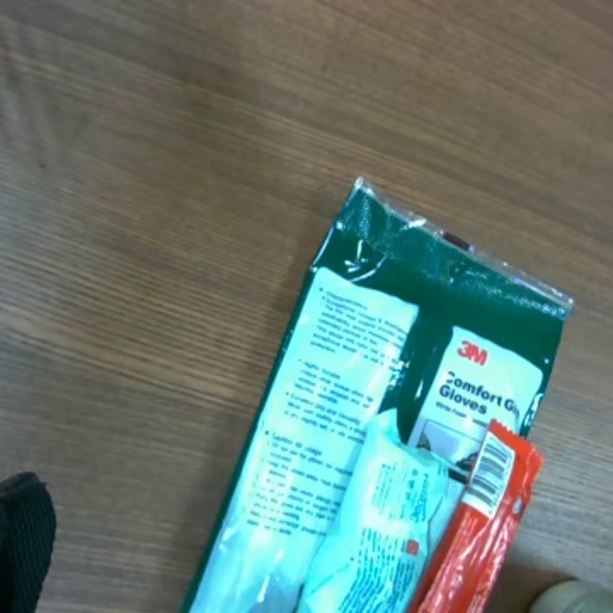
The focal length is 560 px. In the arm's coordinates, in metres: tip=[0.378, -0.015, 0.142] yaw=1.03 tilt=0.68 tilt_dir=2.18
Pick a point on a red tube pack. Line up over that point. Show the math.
Red tube pack: pixel (474, 545)
Going straight down, the gripper lands at: (226, 437)
Offset right in the picture ≈ 0.093 m
Offset up in the picture ≈ -0.040 m
Picture right, in the arm's axes = (cos(yaw), sin(yaw)) = (cos(1.03), sin(1.03)) = (0.515, 0.857)
Picture up, in the arm's axes = (-sin(yaw), cos(yaw)) = (-0.857, 0.515)
Move = offset right × picture right + offset up × picture up = 0.093 × (0.515, 0.857) + (-0.040) × (-0.857, 0.515) = (0.082, 0.059) m
Target = tip + move = (0.378, -0.015) + (0.082, 0.059) = (0.460, 0.044) m
Length of the move = √(0.082² + 0.059²) = 0.101 m
Already lined up (within 0.02 m)? 0.101 ≥ 0.02, so no
